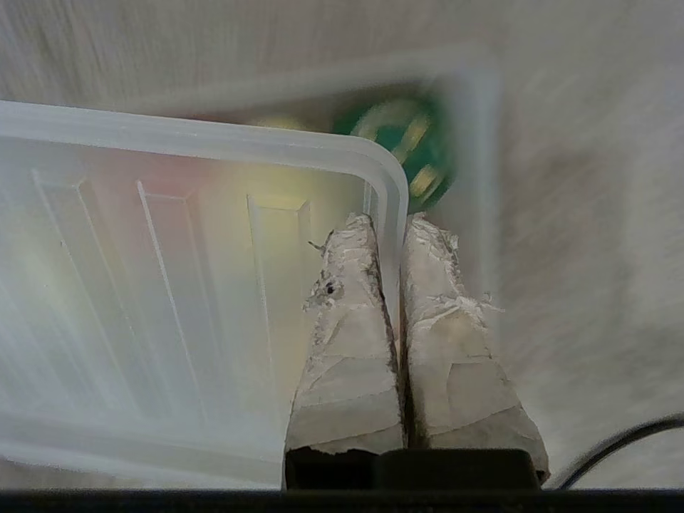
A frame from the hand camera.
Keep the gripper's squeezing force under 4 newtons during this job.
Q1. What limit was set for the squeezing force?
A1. Under 4 newtons

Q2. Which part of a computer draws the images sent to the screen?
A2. The graphics processor (GPU)

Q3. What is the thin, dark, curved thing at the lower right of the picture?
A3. A black cable

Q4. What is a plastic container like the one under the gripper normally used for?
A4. Storing small items

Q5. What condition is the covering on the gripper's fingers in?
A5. It is worn and frayed, with loose bits near the tips.

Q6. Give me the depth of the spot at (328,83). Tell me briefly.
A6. Around 9.2 inches.

